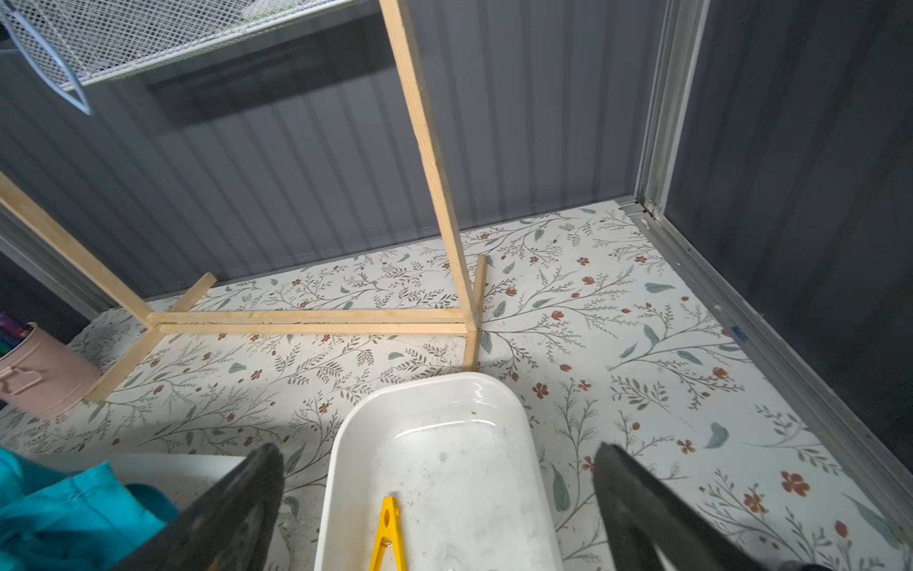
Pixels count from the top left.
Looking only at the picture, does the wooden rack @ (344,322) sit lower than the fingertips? No.
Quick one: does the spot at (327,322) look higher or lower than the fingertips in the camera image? In the camera image, the spot at (327,322) appears higher than the fingertips.
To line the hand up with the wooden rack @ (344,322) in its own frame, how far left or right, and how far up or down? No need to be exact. It's 14 cm left and 16 cm down.
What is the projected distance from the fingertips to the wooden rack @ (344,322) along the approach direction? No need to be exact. Roughly 31 cm.
